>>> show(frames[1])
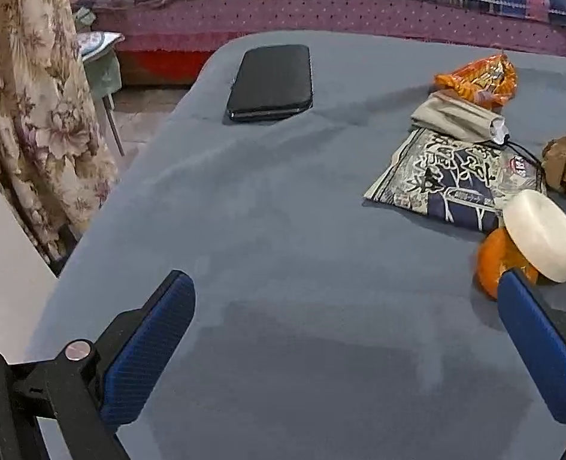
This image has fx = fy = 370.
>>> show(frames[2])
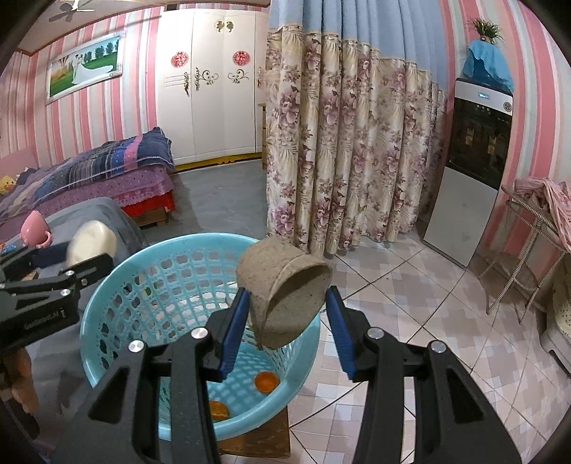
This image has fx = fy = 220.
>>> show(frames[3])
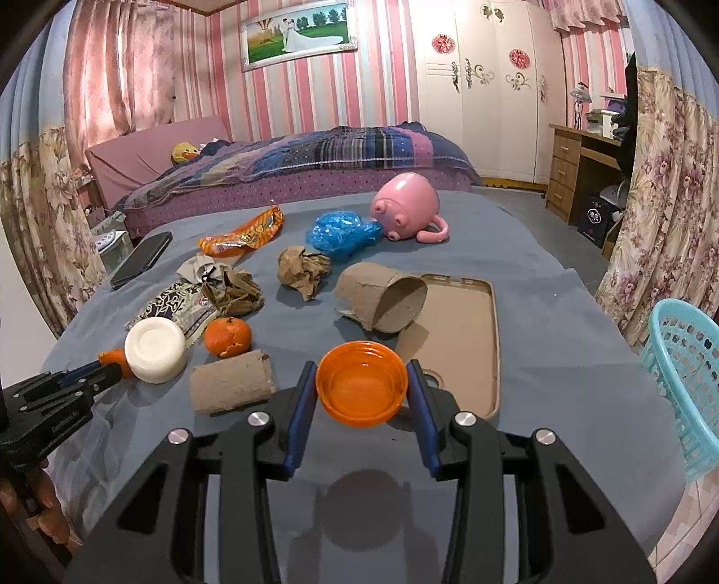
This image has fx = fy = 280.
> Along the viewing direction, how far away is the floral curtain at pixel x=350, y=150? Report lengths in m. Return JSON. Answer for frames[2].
{"answer_m": 0.745}
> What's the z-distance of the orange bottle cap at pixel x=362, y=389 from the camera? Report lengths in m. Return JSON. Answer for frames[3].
{"answer_m": 0.113}
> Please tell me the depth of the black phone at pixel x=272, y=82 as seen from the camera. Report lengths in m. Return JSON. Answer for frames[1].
{"answer_m": 0.350}
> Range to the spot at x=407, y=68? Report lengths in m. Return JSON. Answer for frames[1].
{"answer_m": 0.369}
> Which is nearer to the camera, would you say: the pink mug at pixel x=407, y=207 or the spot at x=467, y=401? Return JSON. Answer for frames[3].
{"answer": "spot at x=467, y=401"}
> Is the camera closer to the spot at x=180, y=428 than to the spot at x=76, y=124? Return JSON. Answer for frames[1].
{"answer": true}
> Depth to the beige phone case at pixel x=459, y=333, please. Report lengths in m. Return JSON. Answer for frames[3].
{"answer_m": 0.204}
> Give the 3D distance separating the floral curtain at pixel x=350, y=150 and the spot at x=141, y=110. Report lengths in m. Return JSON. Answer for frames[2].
{"answer_m": 2.949}
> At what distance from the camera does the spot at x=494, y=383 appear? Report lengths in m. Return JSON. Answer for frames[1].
{"answer_m": 0.144}
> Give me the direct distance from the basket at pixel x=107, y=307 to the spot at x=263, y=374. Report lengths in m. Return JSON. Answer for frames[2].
{"answer_m": 0.268}
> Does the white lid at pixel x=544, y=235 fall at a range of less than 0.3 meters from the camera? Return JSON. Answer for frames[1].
{"answer": true}
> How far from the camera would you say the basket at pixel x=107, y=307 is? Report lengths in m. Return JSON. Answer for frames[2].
{"answer_m": 0.182}
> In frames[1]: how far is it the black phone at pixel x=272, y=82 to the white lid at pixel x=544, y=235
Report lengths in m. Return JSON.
{"answer_m": 0.286}
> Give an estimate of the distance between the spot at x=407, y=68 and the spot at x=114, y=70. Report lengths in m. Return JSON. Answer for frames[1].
{"answer_m": 0.859}
